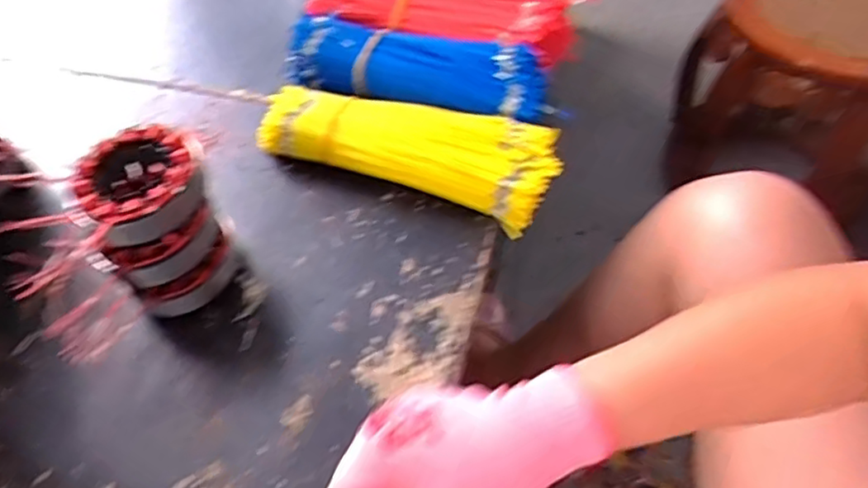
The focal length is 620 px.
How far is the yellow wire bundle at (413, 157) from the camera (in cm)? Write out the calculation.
Edges: (268, 97), (545, 194)
Actual size ≈ 25.1 cm
Size in the image = sqrt((545 - 268)^2 + (194 - 97)^2) = 293 px
Distance from the camera = focal length * actual size / size in the image = 620 * 25.1 / 293 = 53.1 cm
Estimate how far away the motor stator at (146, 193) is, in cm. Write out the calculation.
Edges: (70, 185), (205, 186)
Actual size ≈ 9.5 cm
Size in the image = sqrt((205 - 70)^2 + (186 - 185)^2) = 135 px
Distance from the camera = focal length * actual size / size in the image = 620 * 9.5 / 135 = 43.6 cm
